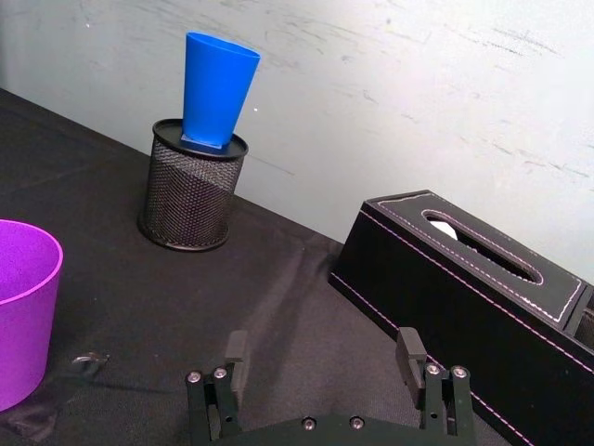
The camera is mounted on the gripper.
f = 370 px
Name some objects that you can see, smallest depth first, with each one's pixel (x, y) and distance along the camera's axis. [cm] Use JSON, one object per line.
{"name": "purple cup", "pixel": [31, 258], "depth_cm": 18.8}
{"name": "black leather tissue box", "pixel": [478, 299], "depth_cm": 26.5}
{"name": "blue cup", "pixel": [219, 73], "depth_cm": 28.9}
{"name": "black mesh pen holder", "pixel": [190, 187], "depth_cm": 30.7}

